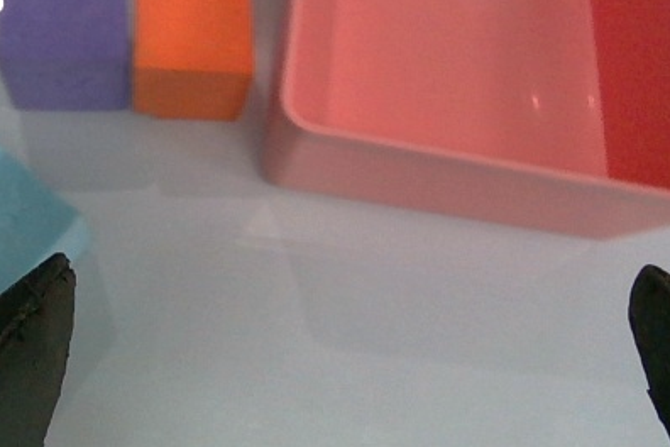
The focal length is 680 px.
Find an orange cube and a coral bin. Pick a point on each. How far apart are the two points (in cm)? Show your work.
Orange cube: pixel (192, 11), depth ≈ 34.3 cm
Coral bin: pixel (508, 49), depth ≈ 45.7 cm
Gap across the image ≈ 19.7 cm
Depth gap = 45.7 − 34.3 = 11.4 cm
Distance = √(gap across the image² + depth gap²) = √(19.7² + 11.4²) = 22.8 cm
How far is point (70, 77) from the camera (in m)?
0.333
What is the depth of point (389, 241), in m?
0.383
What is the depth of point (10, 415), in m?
0.081
